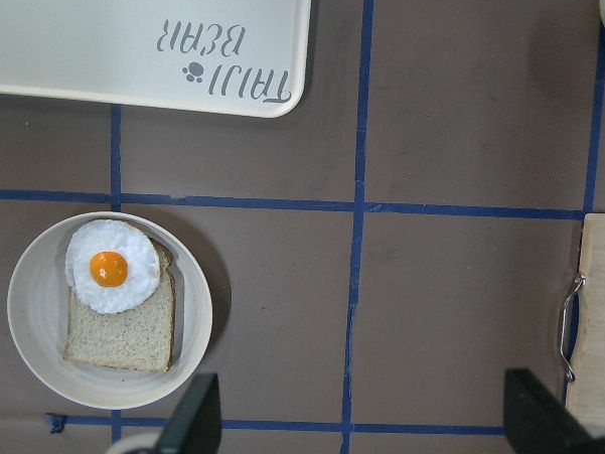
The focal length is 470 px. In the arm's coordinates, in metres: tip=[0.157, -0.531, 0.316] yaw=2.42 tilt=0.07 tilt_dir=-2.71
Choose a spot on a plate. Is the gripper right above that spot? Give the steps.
Plate: pixel (34, 312)
Where the gripper would land: (329, 253)
Offset right in the picture ≈ -0.294 m
Offset up in the picture ≈ -0.051 m
Picture right, in the arm's axes = (cos(yaw), sin(yaw)) = (cos(2.42), sin(2.42)) = (-0.751, 0.661)
Picture up, in the arm's axes = (-sin(yaw), cos(yaw)) = (-0.661, -0.751)
Move = offset right * picture right + offset up * picture up = -0.294 * (-0.751, 0.661) + (-0.051) * (-0.661, -0.751) = (0.255, -0.156) m
New position = tip + move = (0.157, -0.531) + (0.255, -0.156) = (0.412, -0.687) m
Distance to move = sqrt(0.255^2 + (-0.156)^2) = 0.299 m
Lined up (within 0.02 m)? 0.299 >= 0.02, so no
